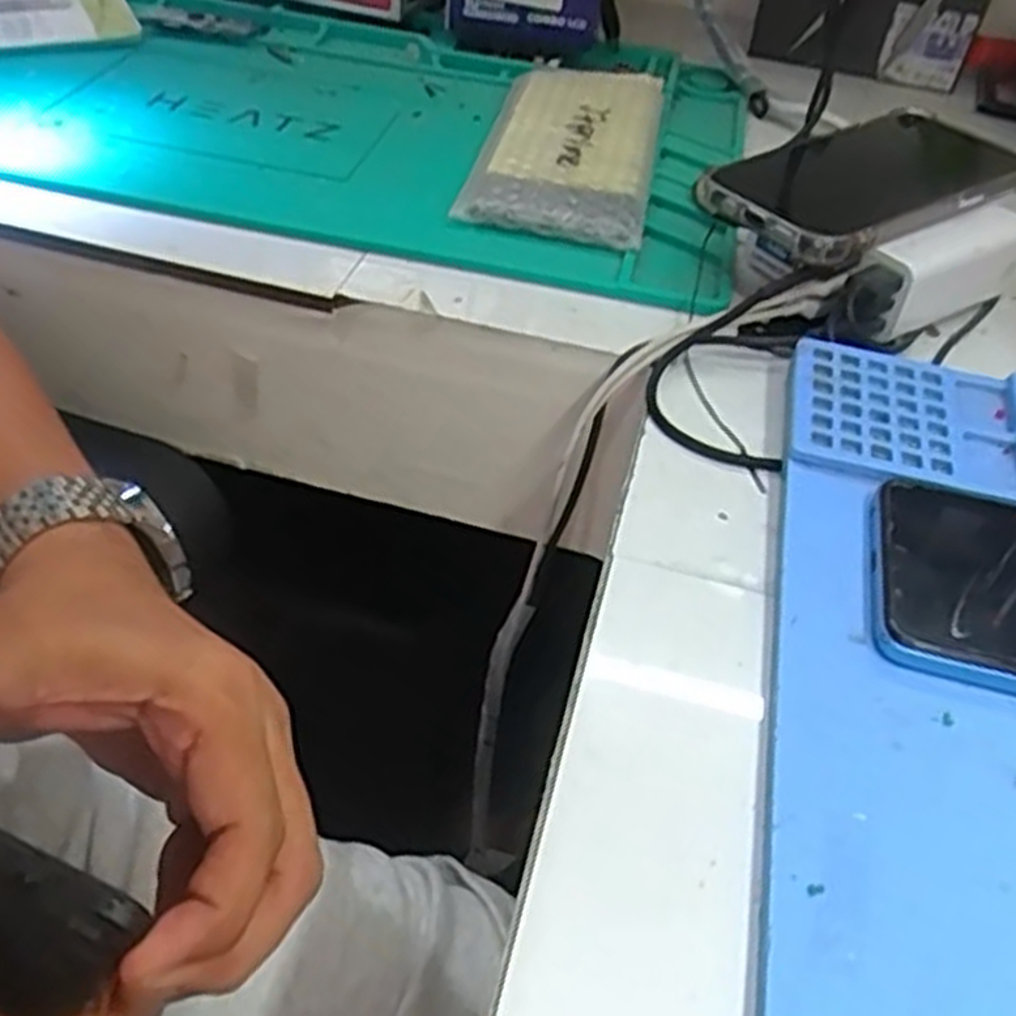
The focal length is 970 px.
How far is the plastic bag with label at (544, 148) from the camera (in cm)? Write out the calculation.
Endpoints: (453, 201), (642, 235)
Real size ≈ 10.1 cm
Apparent size = √((642 - 453)² + (235 - 201)²) = 192 px
Distance = focal length × real size / apparent size = 970 × 10.1 / 192 = 51.0 cm
